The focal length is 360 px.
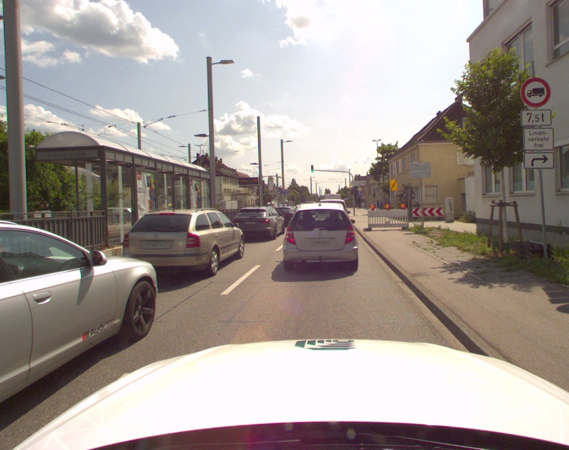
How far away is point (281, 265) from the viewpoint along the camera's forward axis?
31.1 ft

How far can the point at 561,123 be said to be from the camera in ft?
37.5

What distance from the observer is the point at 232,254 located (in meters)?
10.5

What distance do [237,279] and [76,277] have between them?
4.28 m

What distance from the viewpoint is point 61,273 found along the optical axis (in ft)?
11.3

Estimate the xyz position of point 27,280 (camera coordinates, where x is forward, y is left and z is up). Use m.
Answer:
(2.98, 1.92, -0.40)

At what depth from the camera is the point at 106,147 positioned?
32.1ft

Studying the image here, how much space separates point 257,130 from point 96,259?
2840cm

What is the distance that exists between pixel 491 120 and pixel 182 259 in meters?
8.16

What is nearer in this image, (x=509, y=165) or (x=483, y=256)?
(x=483, y=256)

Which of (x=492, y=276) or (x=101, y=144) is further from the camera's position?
(x=101, y=144)

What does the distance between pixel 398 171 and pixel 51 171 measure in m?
34.8

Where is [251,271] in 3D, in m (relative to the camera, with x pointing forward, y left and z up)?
(8.58, 0.72, -1.05)

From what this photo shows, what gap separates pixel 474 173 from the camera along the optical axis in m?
18.6

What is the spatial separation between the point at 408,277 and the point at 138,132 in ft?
99.7

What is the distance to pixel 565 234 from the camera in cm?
1137

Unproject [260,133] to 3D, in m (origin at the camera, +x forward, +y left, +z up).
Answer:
(30.57, 1.87, 7.68)

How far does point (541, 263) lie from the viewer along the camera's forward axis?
6199 mm

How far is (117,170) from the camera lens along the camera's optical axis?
41.3 feet

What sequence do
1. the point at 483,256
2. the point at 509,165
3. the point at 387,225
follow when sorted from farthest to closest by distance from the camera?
the point at 387,225 → the point at 509,165 → the point at 483,256

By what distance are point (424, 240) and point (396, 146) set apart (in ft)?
109

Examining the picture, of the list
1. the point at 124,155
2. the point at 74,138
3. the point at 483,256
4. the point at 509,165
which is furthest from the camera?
the point at 124,155

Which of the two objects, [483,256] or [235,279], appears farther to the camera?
[483,256]
